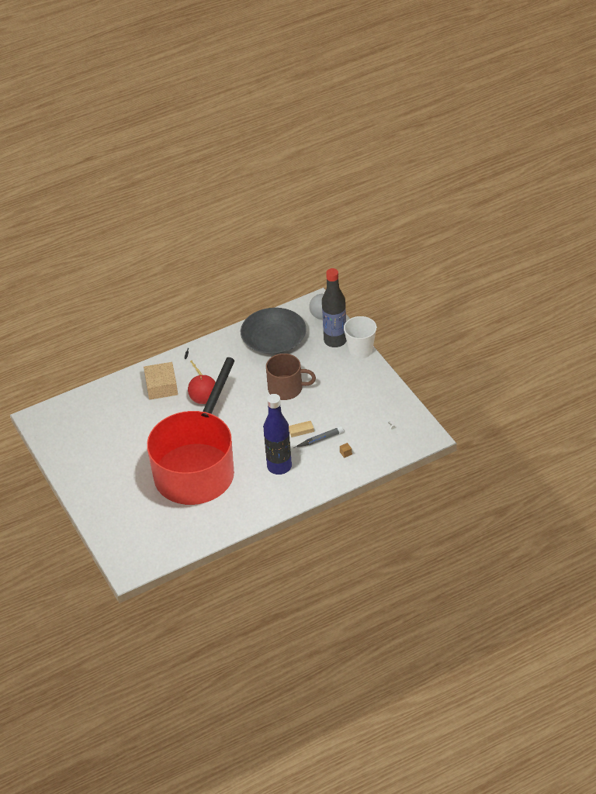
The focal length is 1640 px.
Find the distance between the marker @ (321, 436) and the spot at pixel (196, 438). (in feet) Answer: 1.0
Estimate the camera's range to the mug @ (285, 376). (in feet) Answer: 13.6
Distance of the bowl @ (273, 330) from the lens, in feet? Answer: 14.0
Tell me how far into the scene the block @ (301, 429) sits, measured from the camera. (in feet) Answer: 13.1
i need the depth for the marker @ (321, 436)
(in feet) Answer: 13.1
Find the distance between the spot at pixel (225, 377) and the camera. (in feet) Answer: 13.0
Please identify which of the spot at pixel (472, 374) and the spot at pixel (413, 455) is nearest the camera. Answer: spot at pixel (413, 455)
